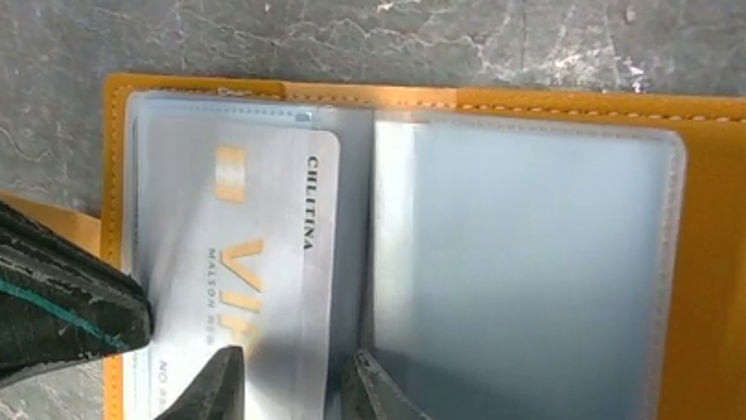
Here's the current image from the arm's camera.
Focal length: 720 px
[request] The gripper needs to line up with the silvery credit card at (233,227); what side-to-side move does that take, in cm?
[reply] 1.2 cm left.
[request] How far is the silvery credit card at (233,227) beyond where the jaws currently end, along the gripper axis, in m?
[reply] 0.026 m.
